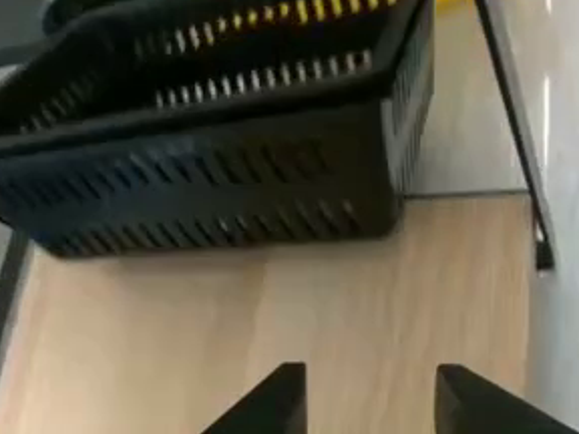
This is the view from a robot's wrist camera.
* **the black basket at (208, 131) z distance from camera (mm):** 179
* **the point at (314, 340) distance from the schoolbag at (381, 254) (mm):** Schoolbag not visible.
